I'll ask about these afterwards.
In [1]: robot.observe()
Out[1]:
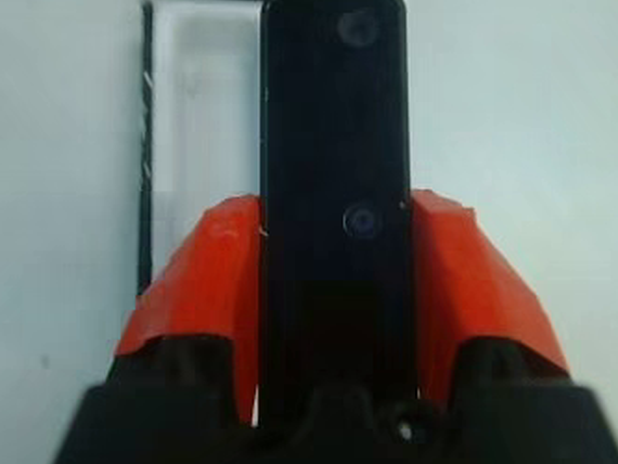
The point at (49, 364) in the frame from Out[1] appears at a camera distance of 7 in.
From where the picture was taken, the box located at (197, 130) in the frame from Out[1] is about 8 in away.
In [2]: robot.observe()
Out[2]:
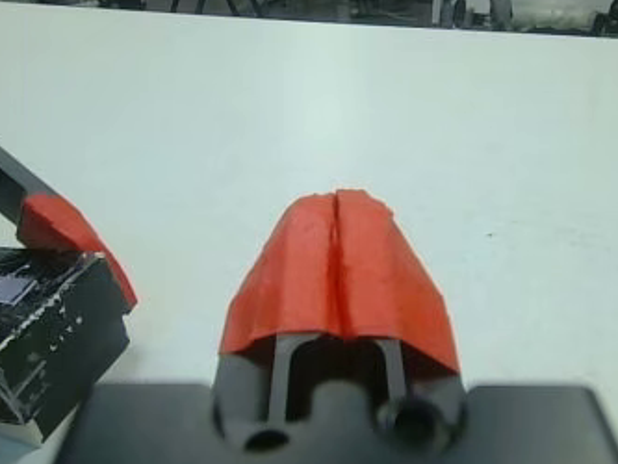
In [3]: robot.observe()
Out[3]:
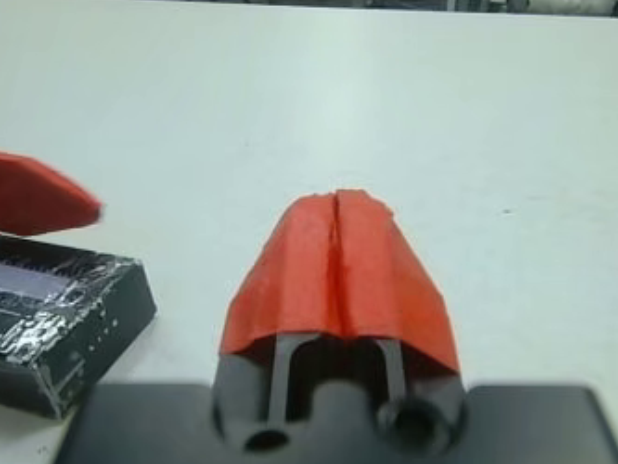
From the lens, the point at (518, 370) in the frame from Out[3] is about 7 in away.
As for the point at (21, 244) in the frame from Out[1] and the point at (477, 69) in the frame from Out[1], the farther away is the point at (477, 69) in the frame from Out[1].
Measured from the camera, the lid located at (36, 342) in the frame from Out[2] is 7 in away.
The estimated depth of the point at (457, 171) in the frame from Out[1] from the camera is 8 in.
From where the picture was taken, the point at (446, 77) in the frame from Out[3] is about 17 in away.
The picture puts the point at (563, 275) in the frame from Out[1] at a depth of 8 in.
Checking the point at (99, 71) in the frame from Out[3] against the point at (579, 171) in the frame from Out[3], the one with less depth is the point at (579, 171) in the frame from Out[3].
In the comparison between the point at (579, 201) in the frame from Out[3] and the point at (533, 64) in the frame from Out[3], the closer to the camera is the point at (579, 201) in the frame from Out[3].
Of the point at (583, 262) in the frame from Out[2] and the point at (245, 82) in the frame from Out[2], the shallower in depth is the point at (583, 262) in the frame from Out[2].
